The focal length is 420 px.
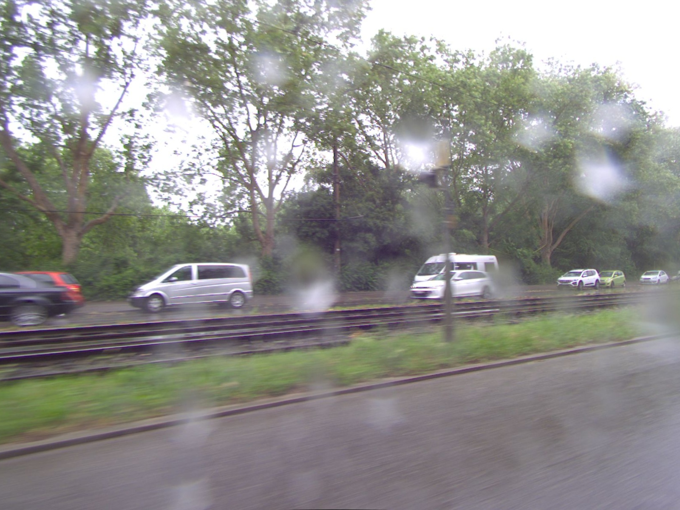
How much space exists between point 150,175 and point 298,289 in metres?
11.9

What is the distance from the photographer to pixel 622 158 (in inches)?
1373

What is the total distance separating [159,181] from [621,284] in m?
29.9

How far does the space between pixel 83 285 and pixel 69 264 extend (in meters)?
9.98

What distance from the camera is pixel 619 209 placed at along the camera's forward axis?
131 feet

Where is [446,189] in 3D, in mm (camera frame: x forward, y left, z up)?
(6508, -1641, 971)

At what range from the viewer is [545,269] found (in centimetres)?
4119

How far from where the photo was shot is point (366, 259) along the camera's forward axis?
2924 cm

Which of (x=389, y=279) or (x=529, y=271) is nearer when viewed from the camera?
(x=389, y=279)

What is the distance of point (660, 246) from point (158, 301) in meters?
66.1

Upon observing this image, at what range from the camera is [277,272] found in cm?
2539

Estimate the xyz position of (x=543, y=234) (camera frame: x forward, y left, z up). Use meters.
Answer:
(44.83, -21.72, 2.06)

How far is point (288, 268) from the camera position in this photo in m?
26.2

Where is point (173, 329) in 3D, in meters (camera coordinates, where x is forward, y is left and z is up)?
(8.61, 3.43, -1.47)

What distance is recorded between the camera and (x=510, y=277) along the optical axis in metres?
38.1

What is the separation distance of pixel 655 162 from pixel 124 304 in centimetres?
5009

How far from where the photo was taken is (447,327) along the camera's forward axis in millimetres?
6430

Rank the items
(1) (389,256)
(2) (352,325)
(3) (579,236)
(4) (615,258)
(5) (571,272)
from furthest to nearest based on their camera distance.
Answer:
(4) (615,258)
(3) (579,236)
(5) (571,272)
(1) (389,256)
(2) (352,325)

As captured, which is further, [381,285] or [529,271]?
[529,271]

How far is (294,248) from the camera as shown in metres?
27.7

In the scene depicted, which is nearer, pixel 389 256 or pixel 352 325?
pixel 352 325

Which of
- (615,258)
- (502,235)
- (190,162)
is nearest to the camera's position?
(190,162)

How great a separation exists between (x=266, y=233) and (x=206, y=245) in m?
4.05
